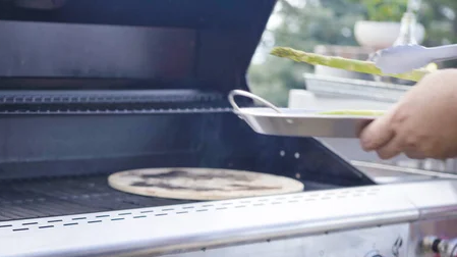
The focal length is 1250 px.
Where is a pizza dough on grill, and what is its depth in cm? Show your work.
Location: (201, 183)
Endpoints: (109, 181), (302, 185)
Apparent span = sqrt((302 - 109)**2 + (185 - 181)**2) = 193 px
True span ~ 30.2 cm
Distance from the camera = focal length * true span / apparent span = 1250 * 30.2 / 193 = 195.6 cm
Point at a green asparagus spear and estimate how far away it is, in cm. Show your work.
Location: (344, 63)
Endpoints: (271, 51), (423, 75)
Apparent span = sqrt((423 - 271)**2 + (75 - 51)**2) = 154 px
True span ~ 21.4 cm
Distance from the camera = focal length * true span / apparent span = 1250 * 21.4 / 154 = 173.7 cm
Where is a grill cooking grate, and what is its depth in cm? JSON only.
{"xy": [47, 197], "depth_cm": 185.1}
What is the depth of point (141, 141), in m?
2.186
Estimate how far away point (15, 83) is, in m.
2.006
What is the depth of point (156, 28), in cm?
219.2
